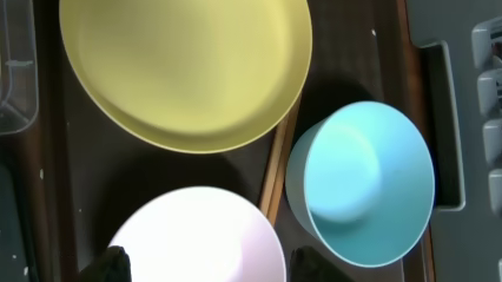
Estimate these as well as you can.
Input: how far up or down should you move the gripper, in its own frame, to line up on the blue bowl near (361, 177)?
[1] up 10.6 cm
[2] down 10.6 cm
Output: 2
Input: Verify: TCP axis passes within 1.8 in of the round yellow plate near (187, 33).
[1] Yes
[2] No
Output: 1
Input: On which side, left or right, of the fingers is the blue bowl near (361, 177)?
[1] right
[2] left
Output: 1
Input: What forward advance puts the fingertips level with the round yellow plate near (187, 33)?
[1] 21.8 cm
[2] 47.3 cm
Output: 1
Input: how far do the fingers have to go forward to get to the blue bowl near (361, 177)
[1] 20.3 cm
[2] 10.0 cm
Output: 1
